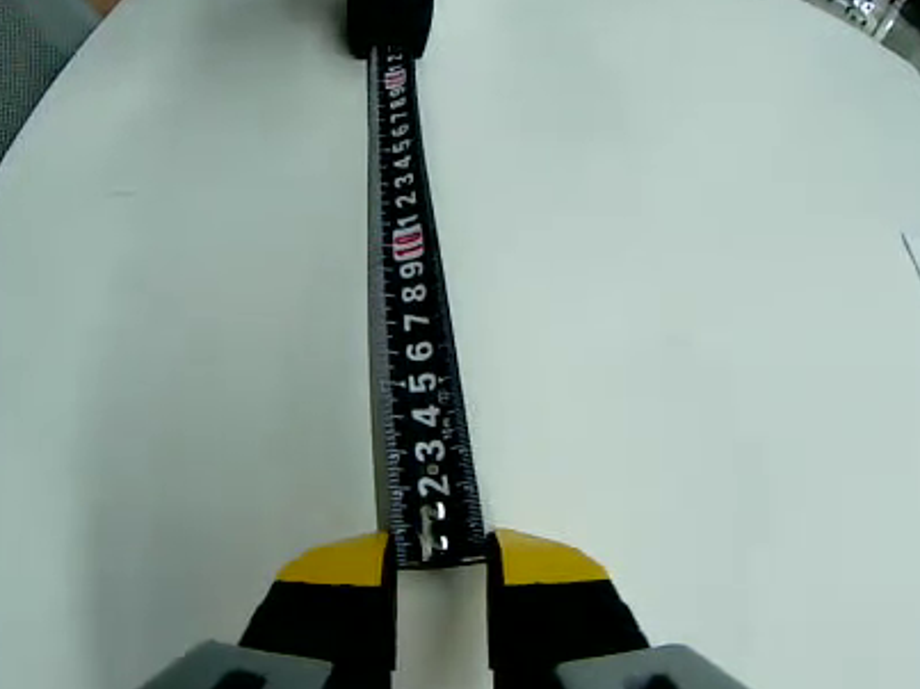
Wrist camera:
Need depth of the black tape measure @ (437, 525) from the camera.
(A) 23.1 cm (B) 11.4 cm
(B)
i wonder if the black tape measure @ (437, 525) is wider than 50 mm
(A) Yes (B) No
(B)
